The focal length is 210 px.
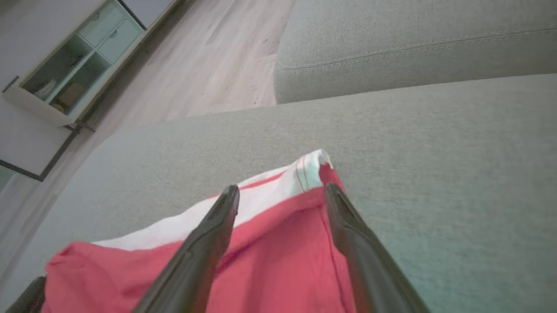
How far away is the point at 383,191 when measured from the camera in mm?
152

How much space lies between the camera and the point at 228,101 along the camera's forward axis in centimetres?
102.9

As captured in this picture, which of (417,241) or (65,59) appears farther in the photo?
(65,59)

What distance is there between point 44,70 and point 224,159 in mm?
2025

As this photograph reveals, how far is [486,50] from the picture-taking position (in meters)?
0.242

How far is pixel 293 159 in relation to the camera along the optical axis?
0.661ft

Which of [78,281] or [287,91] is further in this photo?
[287,91]

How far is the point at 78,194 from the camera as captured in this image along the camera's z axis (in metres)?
0.380

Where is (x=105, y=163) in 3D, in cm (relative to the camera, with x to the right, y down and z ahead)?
(-32.7, -2.0, 39.5)

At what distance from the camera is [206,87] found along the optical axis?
1.184m

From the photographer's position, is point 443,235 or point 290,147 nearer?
point 443,235

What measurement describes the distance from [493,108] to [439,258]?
0.416 ft

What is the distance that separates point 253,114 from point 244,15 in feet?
5.133

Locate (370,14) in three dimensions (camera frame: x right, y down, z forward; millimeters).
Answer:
(135, -234, 306)

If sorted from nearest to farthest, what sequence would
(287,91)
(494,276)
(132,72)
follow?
(494,276)
(287,91)
(132,72)

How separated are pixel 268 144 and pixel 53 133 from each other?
2212mm

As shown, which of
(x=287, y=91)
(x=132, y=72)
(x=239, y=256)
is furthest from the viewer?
(x=132, y=72)

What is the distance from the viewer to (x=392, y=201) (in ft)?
0.479

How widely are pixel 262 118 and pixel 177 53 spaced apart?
1.823 metres

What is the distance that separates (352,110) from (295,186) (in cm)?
11.4

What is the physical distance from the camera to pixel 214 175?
23.8 cm

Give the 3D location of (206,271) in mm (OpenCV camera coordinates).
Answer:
(-23, 31, 68)

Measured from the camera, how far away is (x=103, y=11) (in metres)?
1.531
